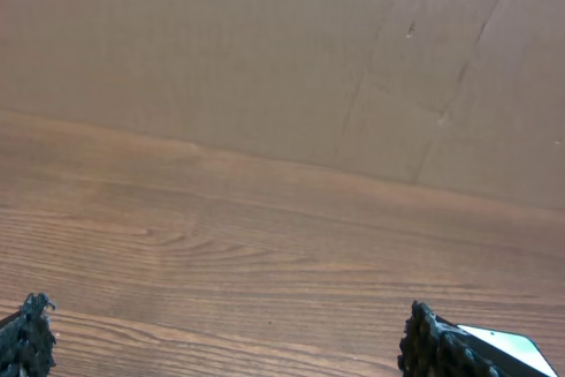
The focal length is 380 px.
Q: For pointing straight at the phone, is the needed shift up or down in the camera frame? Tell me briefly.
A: Down, in the camera frame.
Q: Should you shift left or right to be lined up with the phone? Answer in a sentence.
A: The answer is right.
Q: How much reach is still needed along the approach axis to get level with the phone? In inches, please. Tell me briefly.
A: About 6.9 inches.
